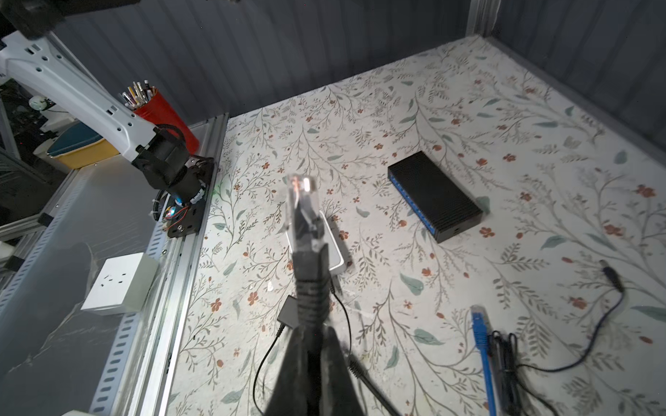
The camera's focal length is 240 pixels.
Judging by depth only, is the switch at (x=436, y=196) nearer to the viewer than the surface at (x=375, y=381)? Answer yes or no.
no
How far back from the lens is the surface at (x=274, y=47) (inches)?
Maybe 24.4 in.
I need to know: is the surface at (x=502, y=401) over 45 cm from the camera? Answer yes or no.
no
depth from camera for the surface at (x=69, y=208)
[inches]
I'd say 24.7 in.
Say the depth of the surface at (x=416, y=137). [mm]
Around 489 mm.
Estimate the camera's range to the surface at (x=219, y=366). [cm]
Somewhere near 33.0 cm.
